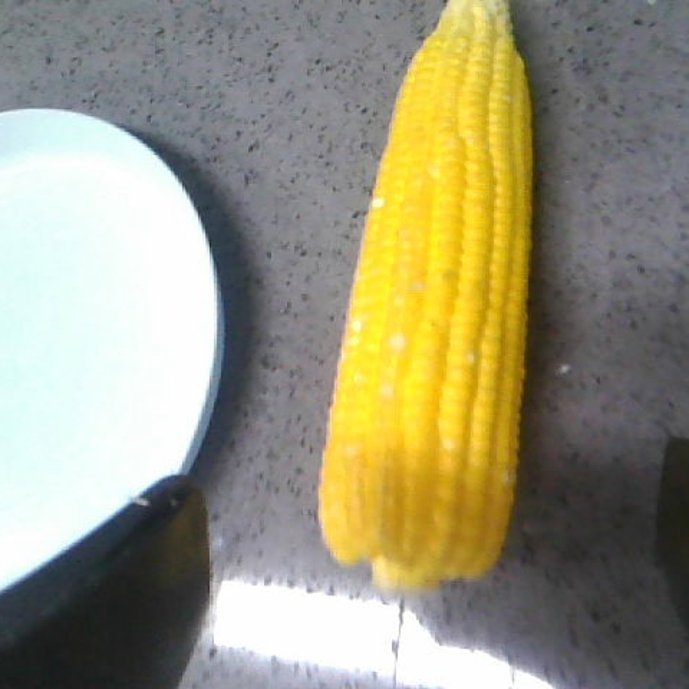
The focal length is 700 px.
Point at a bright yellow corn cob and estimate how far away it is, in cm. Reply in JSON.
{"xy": [419, 458], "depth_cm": 17.1}
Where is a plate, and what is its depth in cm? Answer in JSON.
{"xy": [94, 302], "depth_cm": 25.6}
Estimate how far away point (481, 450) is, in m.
0.175
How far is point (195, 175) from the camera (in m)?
0.266
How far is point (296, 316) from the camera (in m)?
0.241
